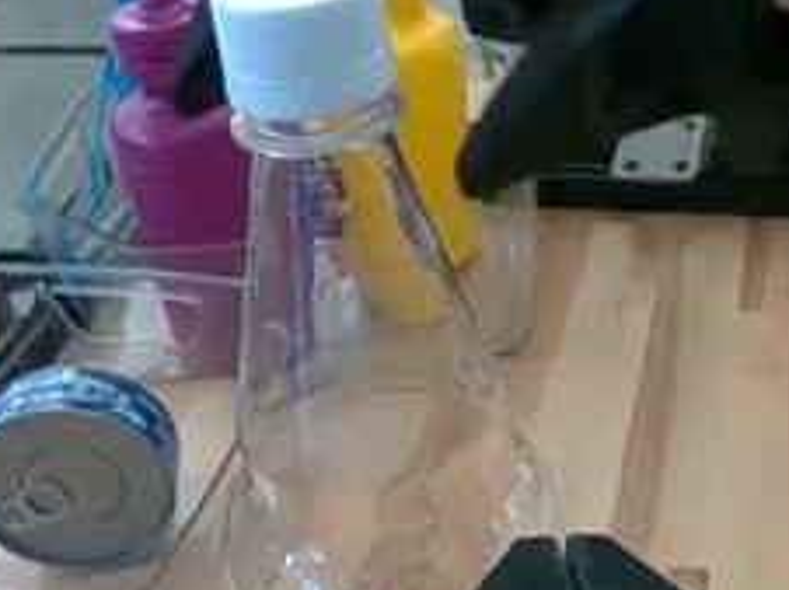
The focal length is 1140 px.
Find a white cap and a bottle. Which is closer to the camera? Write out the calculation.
White cap: pixel (301, 36), depth ≈ 18.9 cm
Bottle: pixel (371, 368), depth ≈ 22.5 cm
Depths: 18.9 < 22.5
Answer: white cap
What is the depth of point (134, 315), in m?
0.572
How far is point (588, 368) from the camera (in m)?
0.567
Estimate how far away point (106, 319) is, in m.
0.582
